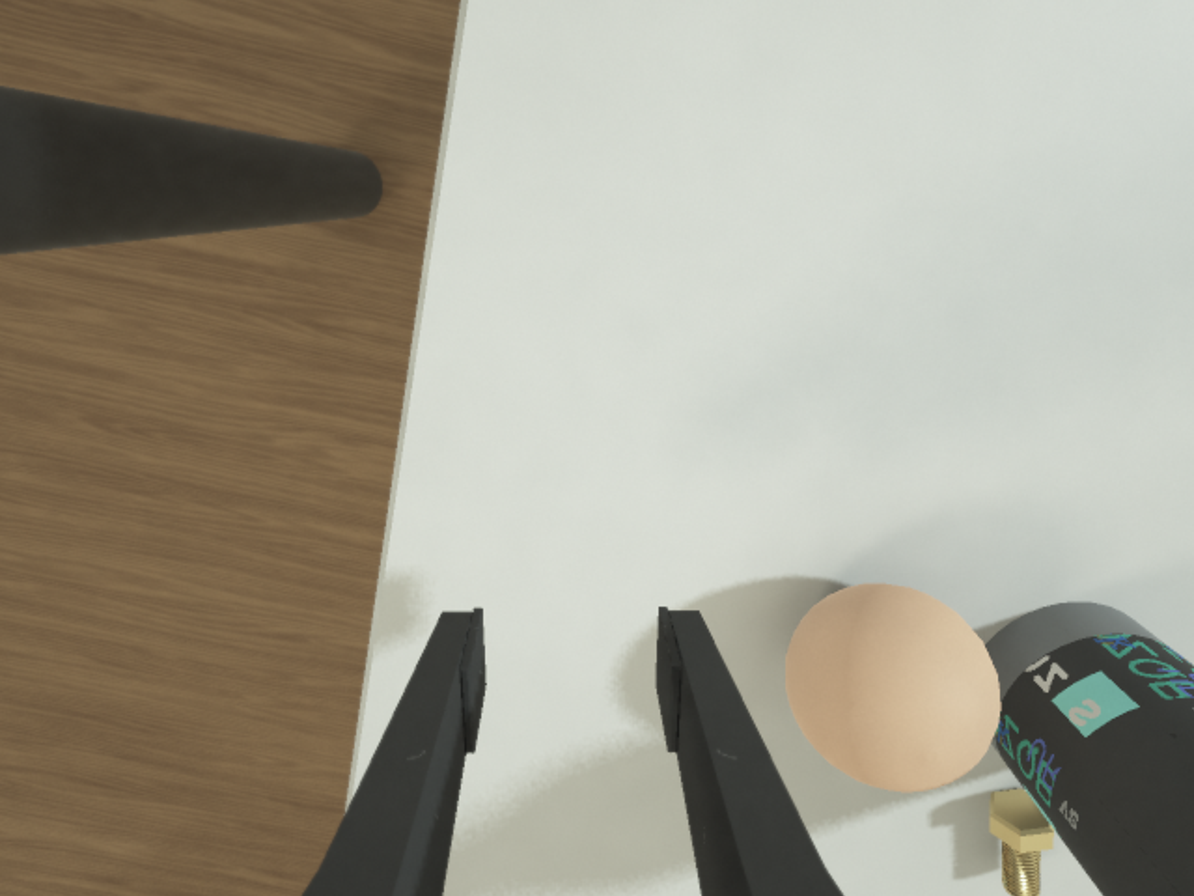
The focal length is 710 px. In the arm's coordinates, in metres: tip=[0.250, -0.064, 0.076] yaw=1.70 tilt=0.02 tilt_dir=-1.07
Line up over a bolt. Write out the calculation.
Bolt: pixel (1019, 840)
Where the gripper would land: (574, 523)
Error right in the image ≈ 0.125 m
Error up in the image ≈ -0.091 m
Image right, in the arm's axes = (cos(yaw), sin(yaw)) = (cos(1.70), sin(1.70)) = (-0.129, 0.992)
Image up, in the arm's axes = (-sin(yaw), cos(yaw)) = (-0.992, -0.129)
Move = error right × image right + error up × image up = 0.125 × (-0.129, 0.992) + (-0.091) × (-0.992, -0.129) = (0.074, 0.136) m
Target = tip + move = (0.250, -0.064) + (0.074, 0.136) = (0.324, 0.072) m
Distance to move = √(0.074² + 0.136²) = 0.155 m
Lined up already (within 0.02 m)? 0.155 ≥ 0.02, so no
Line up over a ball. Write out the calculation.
Ball: pixel (892, 687)
Where the gripper would land: (574, 523)
Error right in the image ≈ 0.069 m
Error up in the image ≈ -0.018 m
Image right, in the arm's axes = (cos(yaw), sin(yaw)) = (cos(1.70), sin(1.70)) = (-0.129, 0.992)
Image up, in the arm's axes = (-sin(yaw), cos(yaw)) = (-0.992, -0.129)
Move = error right × image right + error up × image up = 0.069 × (-0.129, 0.992) + (-0.018) × (-0.992, -0.129) = (0.009, 0.071) m
Target = tip + move = (0.250, -0.064) + (0.009, 0.071) = (0.259, 0.007) m
Distance to move = √(0.009² + 0.071²) = 0.072 m
Lined up already (within 0.02 m)? 0.072 ≥ 0.02, so no
